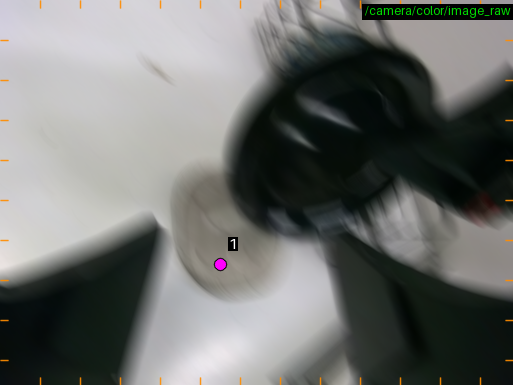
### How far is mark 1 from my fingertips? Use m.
The fingertips are 0.212 m from mark 1.

